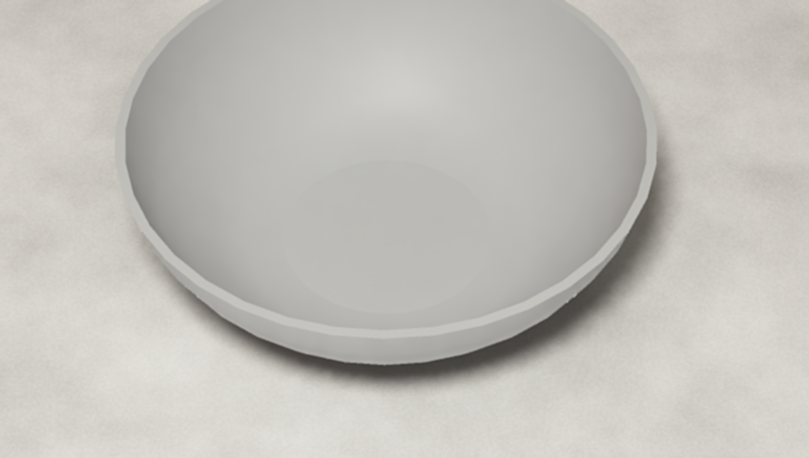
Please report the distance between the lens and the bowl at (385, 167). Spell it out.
Seventy-four centimetres

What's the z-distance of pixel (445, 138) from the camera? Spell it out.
Seventy-five centimetres

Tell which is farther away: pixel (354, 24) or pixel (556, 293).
Pixel (354, 24)

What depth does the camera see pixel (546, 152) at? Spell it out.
Seventy-three centimetres

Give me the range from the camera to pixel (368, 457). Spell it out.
Sixty-seven centimetres

